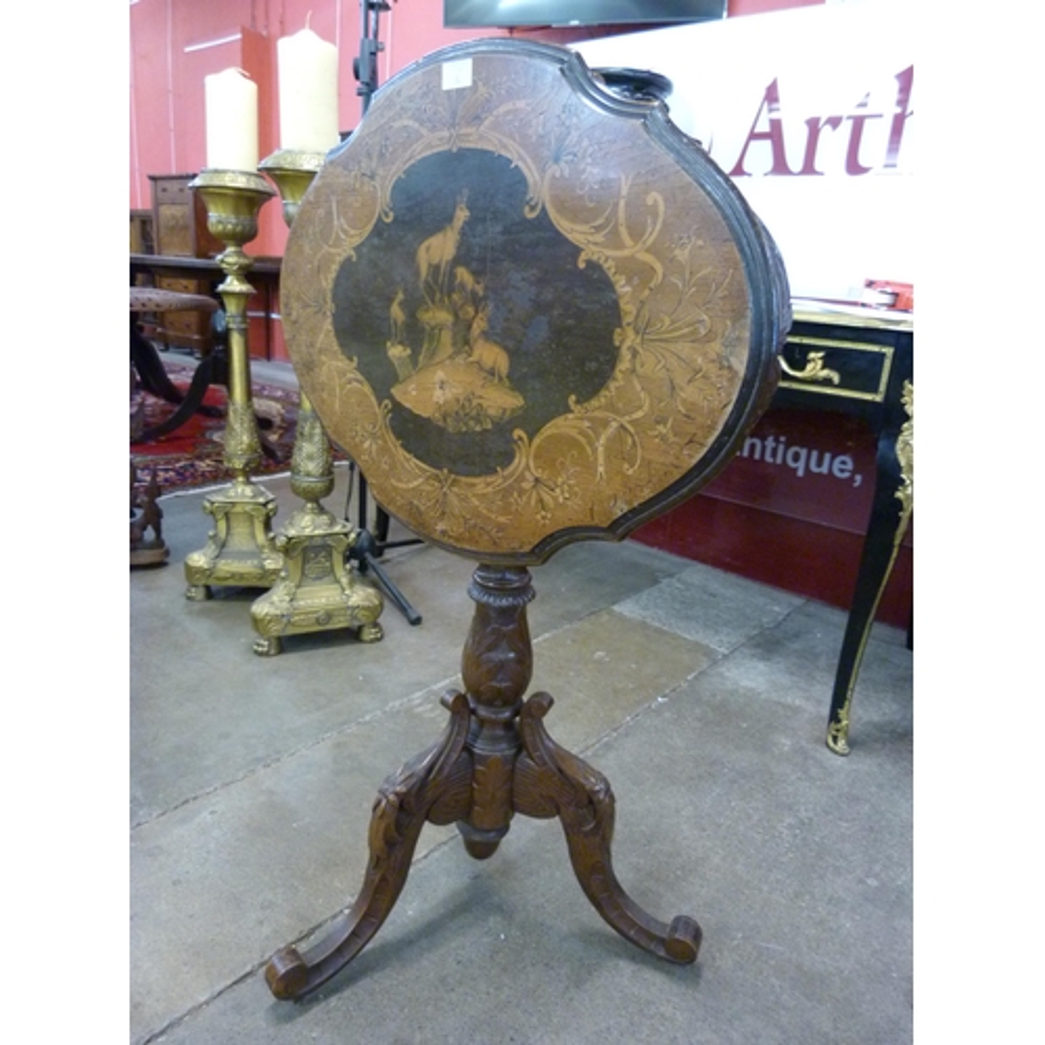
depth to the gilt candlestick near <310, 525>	74 inches
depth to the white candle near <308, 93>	65 inches
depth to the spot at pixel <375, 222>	41 inches
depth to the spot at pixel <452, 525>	42 inches
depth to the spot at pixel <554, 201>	38 inches
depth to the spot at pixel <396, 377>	42 inches
